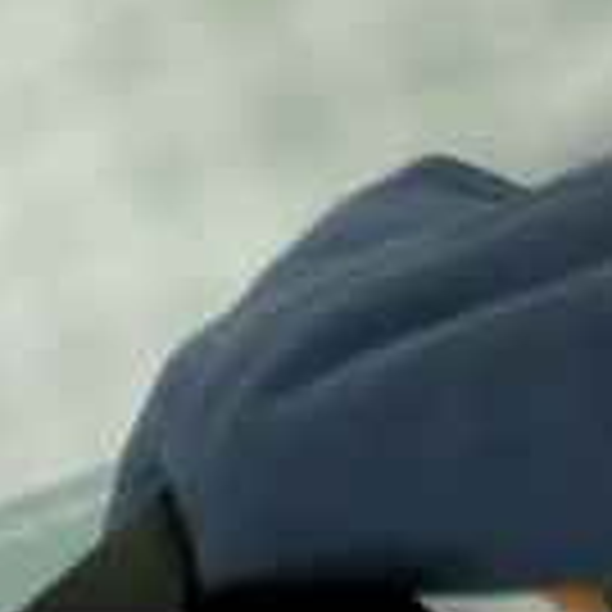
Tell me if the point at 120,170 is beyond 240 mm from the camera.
Yes
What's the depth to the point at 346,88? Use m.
Around 0.548 m
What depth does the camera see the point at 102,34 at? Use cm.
Around 59.4 cm
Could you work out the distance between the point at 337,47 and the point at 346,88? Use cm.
Around 2.2 cm
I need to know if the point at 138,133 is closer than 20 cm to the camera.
No
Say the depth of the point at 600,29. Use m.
Around 0.506 m
